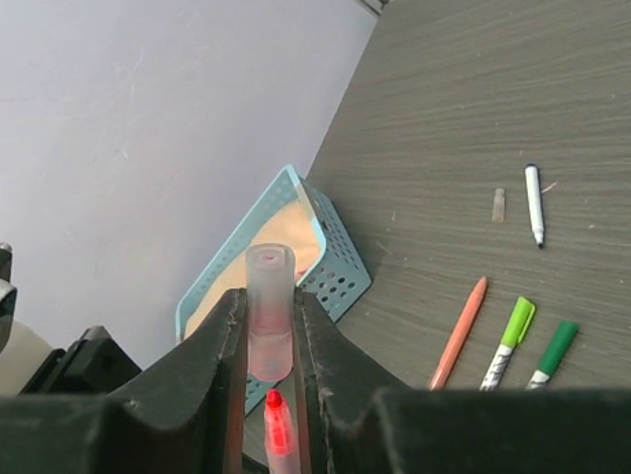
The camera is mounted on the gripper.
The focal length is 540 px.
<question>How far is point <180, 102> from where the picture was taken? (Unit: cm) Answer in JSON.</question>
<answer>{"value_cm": 79.3}</answer>
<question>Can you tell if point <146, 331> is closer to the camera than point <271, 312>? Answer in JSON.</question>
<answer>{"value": false}</answer>
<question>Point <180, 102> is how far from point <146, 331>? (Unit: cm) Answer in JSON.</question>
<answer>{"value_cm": 35.2}</answer>
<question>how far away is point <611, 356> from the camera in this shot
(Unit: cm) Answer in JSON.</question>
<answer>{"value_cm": 38.3}</answer>
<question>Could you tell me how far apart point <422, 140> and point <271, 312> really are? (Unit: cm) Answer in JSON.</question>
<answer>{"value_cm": 54.5}</answer>
